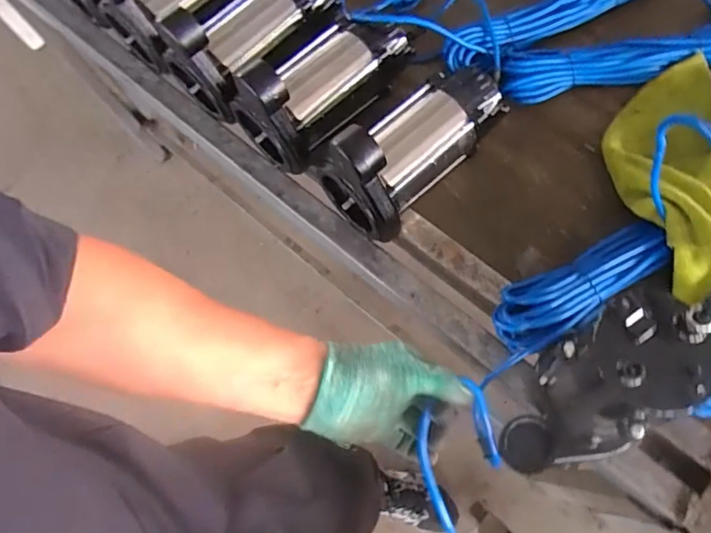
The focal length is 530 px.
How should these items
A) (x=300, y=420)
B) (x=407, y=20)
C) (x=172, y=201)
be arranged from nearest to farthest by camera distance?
(x=300, y=420) < (x=407, y=20) < (x=172, y=201)

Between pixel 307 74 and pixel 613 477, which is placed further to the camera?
pixel 307 74

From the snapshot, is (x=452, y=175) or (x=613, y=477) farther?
(x=452, y=175)

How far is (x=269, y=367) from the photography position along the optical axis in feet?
1.394

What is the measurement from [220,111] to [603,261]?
538 mm

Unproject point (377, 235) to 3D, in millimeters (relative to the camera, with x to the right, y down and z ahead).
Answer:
(29, -38, 635)

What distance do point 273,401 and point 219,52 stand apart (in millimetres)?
529

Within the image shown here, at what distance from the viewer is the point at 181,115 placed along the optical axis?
0.821 m

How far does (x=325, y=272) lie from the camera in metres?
1.376

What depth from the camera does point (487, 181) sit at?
2.248ft

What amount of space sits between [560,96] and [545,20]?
12.3 cm

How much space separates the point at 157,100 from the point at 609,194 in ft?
2.148

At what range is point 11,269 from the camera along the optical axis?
326 millimetres

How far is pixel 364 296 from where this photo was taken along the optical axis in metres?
1.398

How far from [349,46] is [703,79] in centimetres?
47.3

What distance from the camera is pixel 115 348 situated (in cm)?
40.5

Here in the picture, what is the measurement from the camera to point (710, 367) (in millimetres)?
334

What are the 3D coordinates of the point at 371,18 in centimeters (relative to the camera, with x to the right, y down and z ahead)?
(2.4, -32.7, 68.7)

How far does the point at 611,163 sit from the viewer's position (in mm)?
614

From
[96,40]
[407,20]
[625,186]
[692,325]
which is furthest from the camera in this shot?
[96,40]

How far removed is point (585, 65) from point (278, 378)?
578 millimetres

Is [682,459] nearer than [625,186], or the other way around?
[682,459]

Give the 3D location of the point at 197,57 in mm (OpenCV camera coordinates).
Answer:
(-187, -254, 663)
